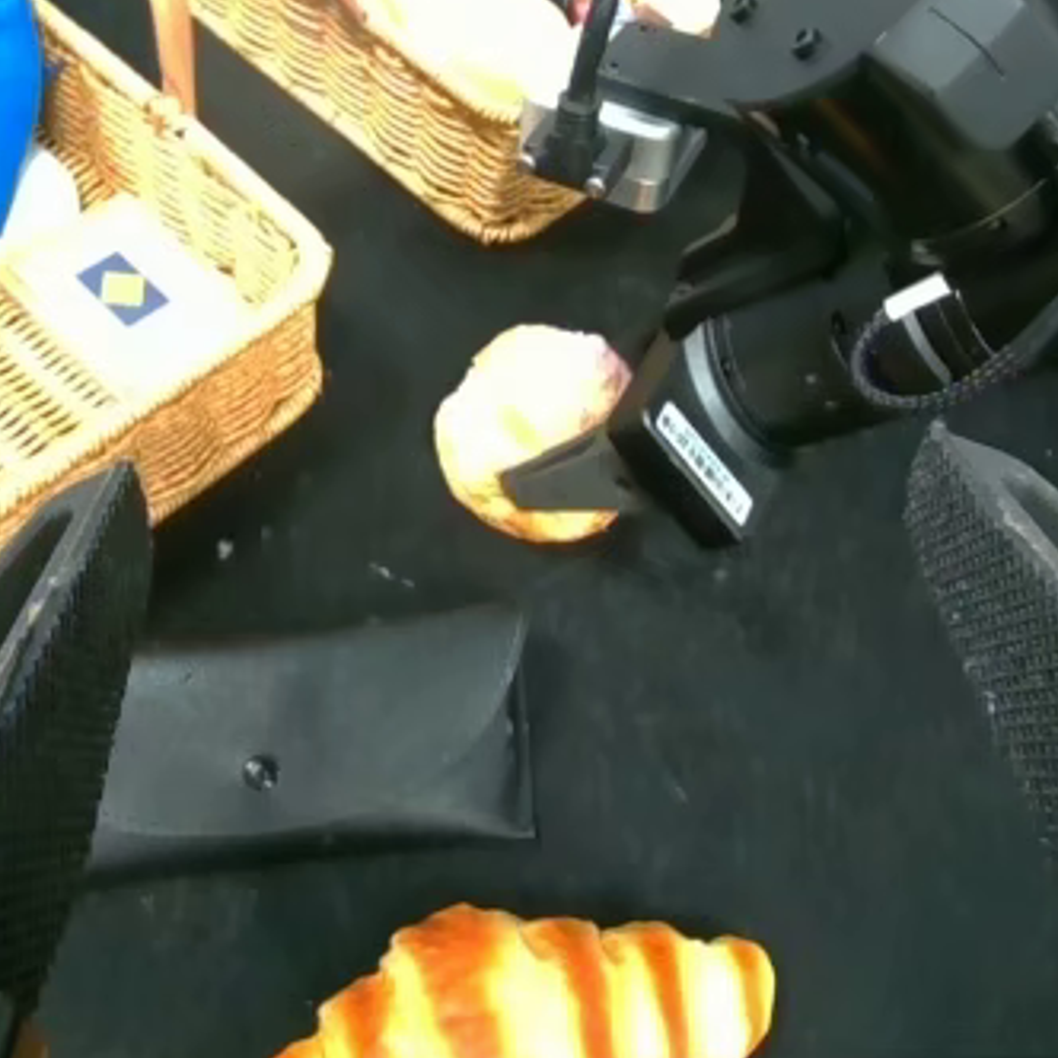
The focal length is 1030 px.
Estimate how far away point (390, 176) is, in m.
0.463
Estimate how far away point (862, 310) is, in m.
0.253
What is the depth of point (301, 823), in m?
0.293
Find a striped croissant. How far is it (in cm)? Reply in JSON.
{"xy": [505, 995], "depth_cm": 25.8}
